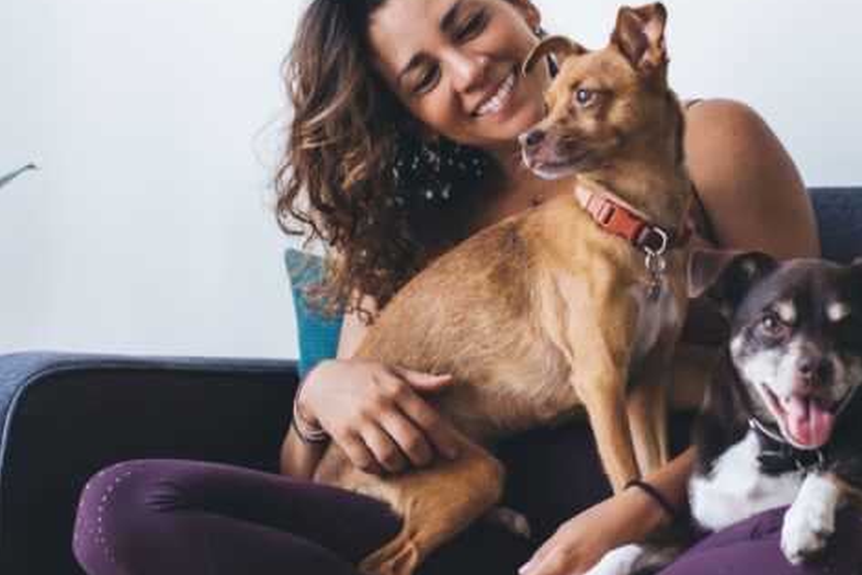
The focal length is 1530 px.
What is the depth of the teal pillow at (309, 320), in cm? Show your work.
Edge pixels: (288, 248), (305, 375)
Real span ≈ 21.9 cm
Span in the image = sqrt((305 - 288)^2 + (375 - 248)^2) = 128 px
Distance = focal length * real span / span in the image = 1530 * 21.9 / 128 = 261.8 cm
